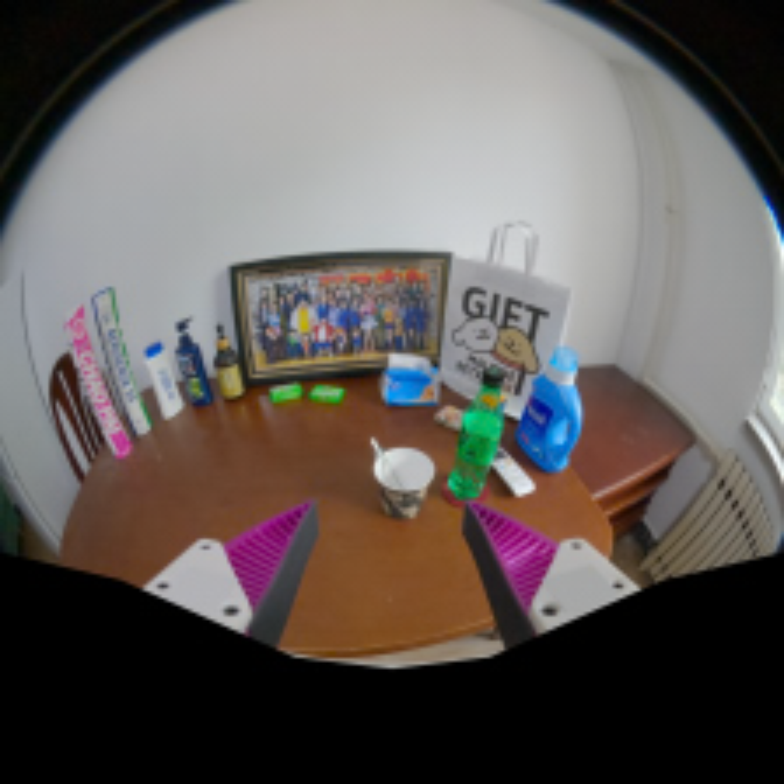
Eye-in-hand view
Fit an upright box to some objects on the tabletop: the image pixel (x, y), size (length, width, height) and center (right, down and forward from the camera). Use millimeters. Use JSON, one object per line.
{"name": "paper cup", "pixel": [404, 477], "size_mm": [93, 91, 91], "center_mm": [19, 158, 488]}

